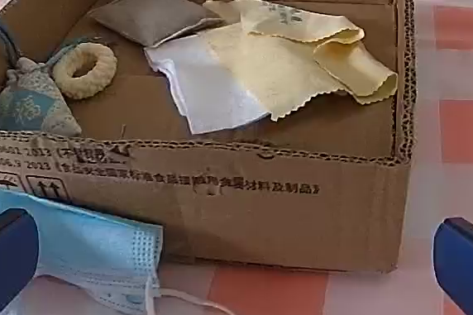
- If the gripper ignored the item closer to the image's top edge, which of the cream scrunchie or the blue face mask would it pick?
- the blue face mask
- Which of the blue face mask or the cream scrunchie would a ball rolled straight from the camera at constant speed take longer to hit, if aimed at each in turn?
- the cream scrunchie
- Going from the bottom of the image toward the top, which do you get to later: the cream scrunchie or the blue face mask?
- the cream scrunchie
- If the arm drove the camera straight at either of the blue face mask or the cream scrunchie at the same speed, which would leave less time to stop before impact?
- the blue face mask
